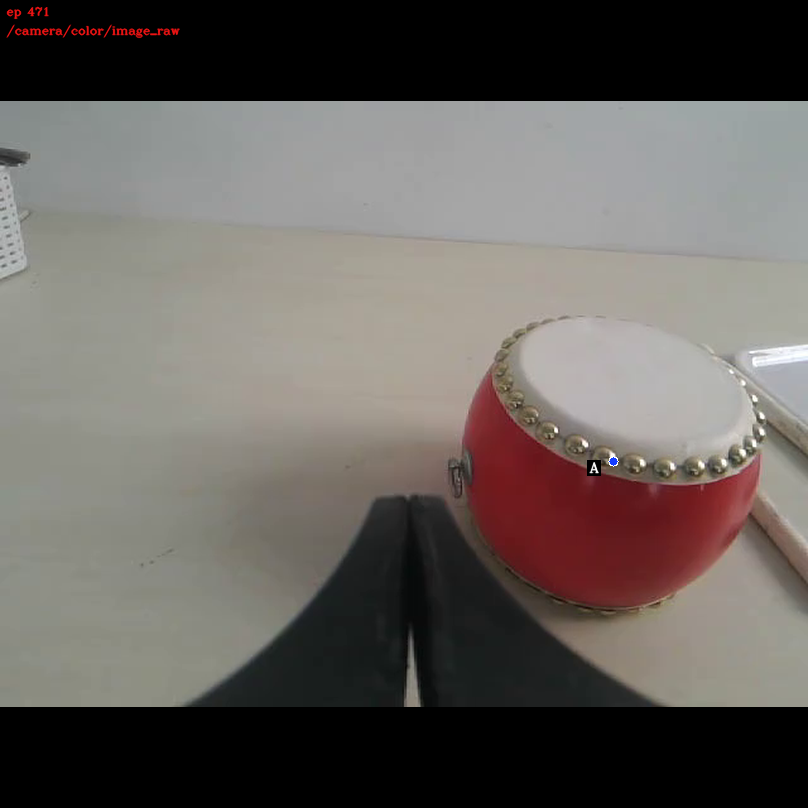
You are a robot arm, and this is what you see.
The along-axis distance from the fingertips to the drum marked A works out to 0.11 meters.
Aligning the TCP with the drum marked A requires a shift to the right.
